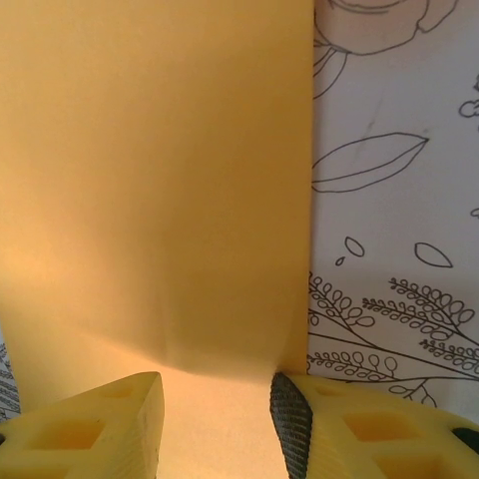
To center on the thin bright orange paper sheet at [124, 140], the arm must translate left.
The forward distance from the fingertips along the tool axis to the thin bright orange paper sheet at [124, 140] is 1.4 centimetres.
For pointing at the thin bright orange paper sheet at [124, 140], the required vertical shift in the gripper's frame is up.
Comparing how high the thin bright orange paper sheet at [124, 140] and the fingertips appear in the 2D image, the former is higher.
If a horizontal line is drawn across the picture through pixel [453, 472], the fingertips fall above it.
